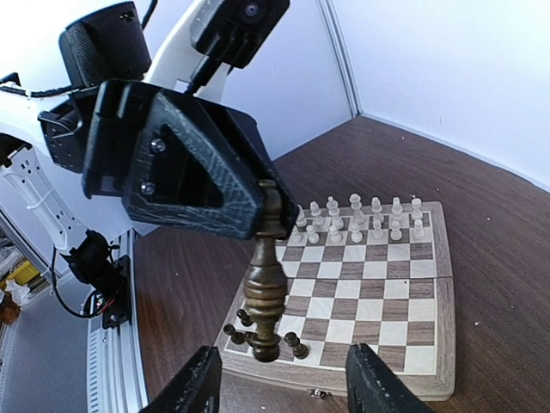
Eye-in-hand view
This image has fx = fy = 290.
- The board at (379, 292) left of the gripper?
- Nope
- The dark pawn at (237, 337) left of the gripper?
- Yep
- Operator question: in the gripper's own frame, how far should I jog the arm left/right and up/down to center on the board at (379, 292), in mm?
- Right 119 millimeters, then down 143 millimeters
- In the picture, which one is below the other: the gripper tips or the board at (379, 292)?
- The gripper tips
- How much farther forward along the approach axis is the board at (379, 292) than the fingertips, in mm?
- Approx. 195 millimeters
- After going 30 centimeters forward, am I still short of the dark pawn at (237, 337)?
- Nope
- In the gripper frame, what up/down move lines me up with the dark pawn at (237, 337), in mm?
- Down 195 millimeters
